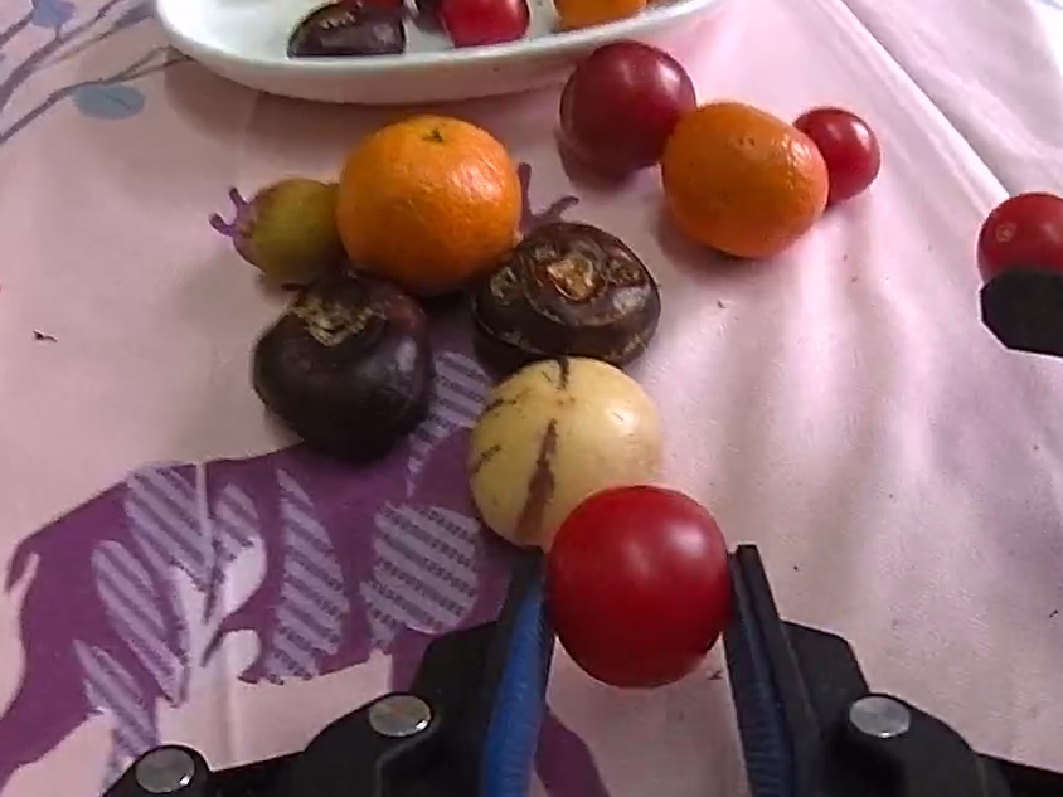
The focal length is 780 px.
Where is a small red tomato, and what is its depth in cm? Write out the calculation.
Location: (635, 565)
Edge pixels: (637, 486), (637, 686)
Apparent size = 686 - 486 = 200 px
Real size ≈ 3.1 cm
Distance from the camera = focal length · real size / apparent size = 780 · 3.1 / 200 = 12.1 cm
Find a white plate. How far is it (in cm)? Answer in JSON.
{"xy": [229, 9], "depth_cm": 26.8}
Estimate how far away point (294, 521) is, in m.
0.16
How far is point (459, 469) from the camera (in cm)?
16.9
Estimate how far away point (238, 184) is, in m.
0.22
